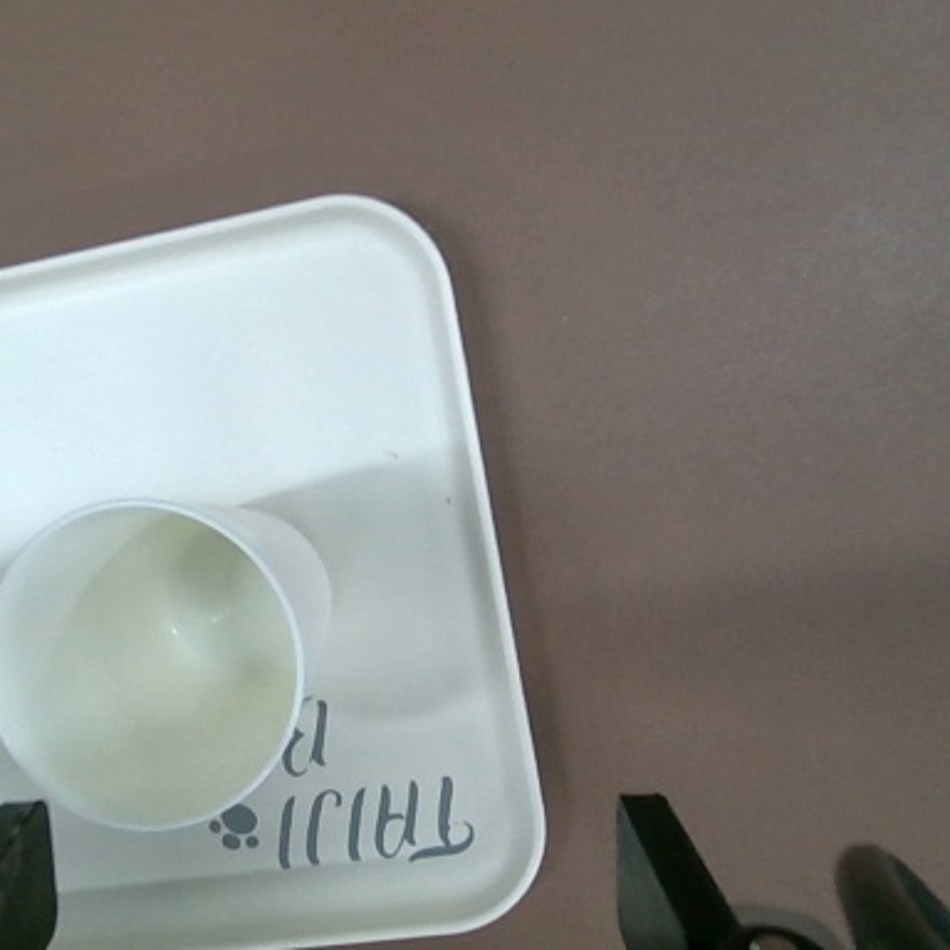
Prompt: In the photo, does the cup located at x=152, y=627 sit to the right or to the left of the fingertips?
(1) right
(2) left
Response: 2

Prompt: Regarding the picture, is the cup located at x=152, y=627 down or up from the tray located at x=261, y=359?
(1) down
(2) up
Response: 1

Prompt: what side of the tray located at x=261, y=359 is the gripper on, horizontally speaking, in this image?
(1) left
(2) right
Response: 2

